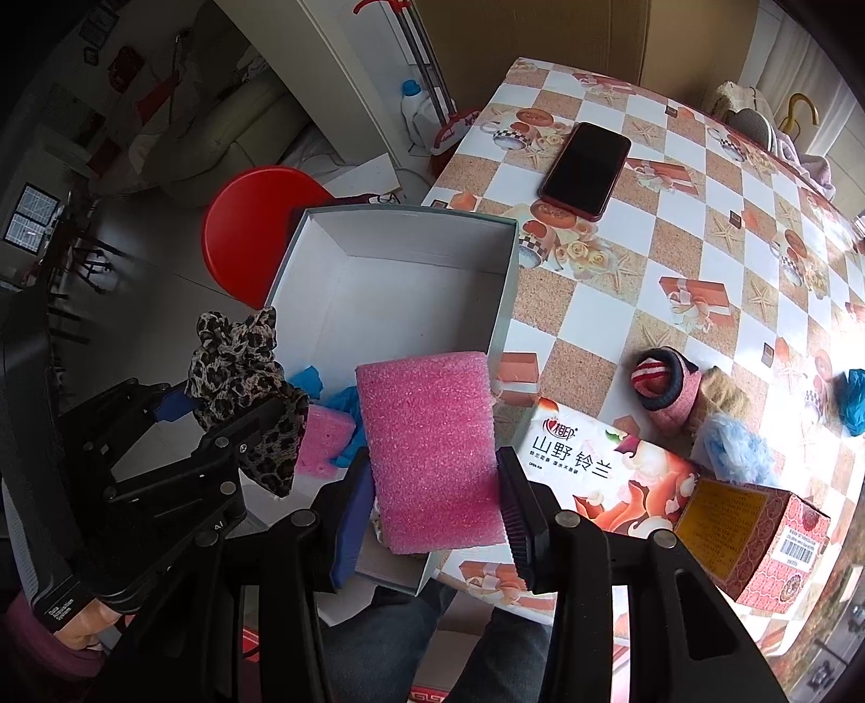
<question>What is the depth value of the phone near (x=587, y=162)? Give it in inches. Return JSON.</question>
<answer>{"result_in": 12.4}</answer>
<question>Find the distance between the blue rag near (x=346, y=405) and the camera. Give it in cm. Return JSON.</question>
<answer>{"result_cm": 31.4}</answer>
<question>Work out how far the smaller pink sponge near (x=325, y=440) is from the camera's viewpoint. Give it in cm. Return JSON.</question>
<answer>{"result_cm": 29.5}</answer>
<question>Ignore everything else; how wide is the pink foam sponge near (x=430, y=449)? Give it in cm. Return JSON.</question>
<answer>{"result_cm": 4.2}</answer>
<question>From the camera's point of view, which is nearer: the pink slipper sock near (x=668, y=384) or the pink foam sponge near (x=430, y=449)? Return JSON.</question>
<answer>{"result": "pink foam sponge"}</answer>
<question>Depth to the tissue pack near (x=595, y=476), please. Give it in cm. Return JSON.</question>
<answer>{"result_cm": 21.5}</answer>
